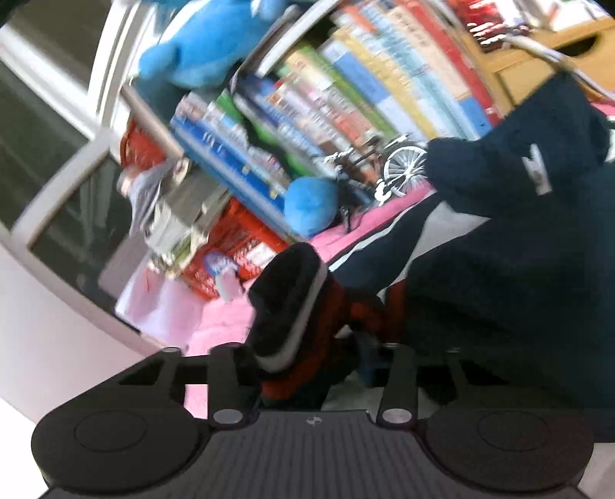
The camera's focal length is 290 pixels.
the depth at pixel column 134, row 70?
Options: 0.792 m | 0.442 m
0.442 m

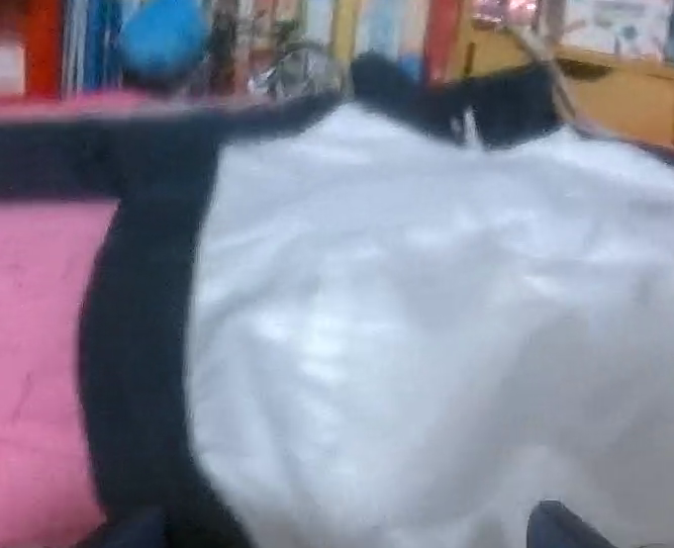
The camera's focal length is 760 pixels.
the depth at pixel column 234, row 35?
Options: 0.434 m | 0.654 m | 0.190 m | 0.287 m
0.654 m

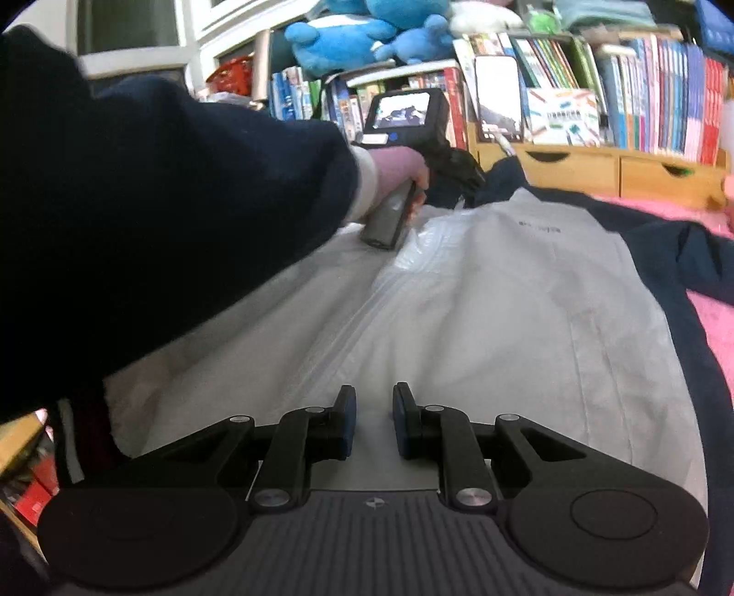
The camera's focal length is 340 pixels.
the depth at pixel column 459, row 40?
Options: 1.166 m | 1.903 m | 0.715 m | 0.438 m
0.438 m

